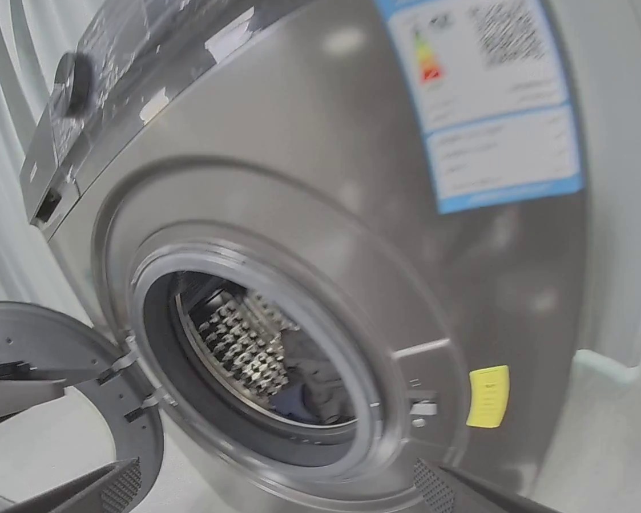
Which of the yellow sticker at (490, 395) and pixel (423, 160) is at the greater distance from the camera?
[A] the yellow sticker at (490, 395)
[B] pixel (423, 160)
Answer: [A]
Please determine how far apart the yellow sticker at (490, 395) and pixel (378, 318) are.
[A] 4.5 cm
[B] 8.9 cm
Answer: [B]
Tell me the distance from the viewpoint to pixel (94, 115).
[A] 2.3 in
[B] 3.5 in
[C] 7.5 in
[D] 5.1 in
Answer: [C]
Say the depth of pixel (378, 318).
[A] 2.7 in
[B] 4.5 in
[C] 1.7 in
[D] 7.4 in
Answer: [D]
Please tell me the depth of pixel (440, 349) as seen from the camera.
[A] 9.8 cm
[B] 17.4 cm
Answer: [B]
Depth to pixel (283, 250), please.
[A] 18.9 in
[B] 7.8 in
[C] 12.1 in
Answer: [B]
